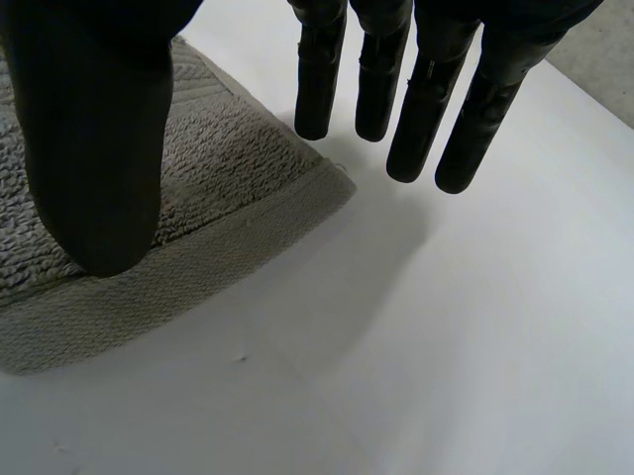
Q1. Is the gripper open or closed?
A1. It is open.

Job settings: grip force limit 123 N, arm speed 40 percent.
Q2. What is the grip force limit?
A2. The grip force limit is 123 N.

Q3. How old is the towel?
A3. Can't tell from a photo.

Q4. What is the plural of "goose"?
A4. The plural of "goose" is "geese".

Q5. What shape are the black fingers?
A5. They are long and narrow with rounded tips.

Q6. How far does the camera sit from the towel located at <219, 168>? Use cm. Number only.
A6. 15.7

